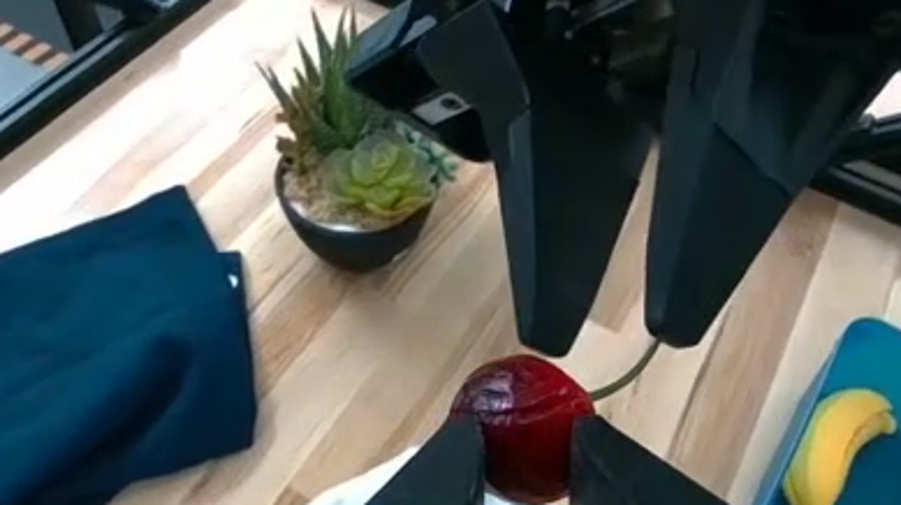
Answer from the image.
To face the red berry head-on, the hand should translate 0.1 cm left and 0.6 cm up.
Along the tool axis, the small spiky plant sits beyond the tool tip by 36.7 cm.
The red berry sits 10.7 cm from the camera.
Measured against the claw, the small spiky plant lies left.
